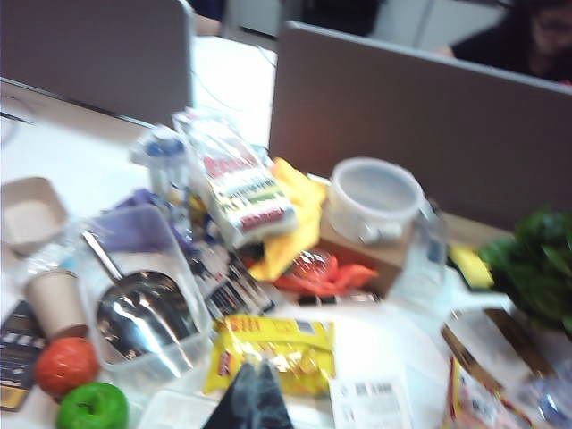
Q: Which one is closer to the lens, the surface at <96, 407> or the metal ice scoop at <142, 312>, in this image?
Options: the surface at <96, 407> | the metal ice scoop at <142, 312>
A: the surface at <96, 407>
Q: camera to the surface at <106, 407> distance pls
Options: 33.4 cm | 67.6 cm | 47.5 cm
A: 47.5 cm
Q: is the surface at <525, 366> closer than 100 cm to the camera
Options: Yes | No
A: Yes
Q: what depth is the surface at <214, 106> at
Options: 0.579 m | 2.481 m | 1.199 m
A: 1.199 m
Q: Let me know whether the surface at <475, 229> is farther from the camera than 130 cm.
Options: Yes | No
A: No
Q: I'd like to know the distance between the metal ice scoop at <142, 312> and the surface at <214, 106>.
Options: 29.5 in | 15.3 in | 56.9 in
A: 29.5 in
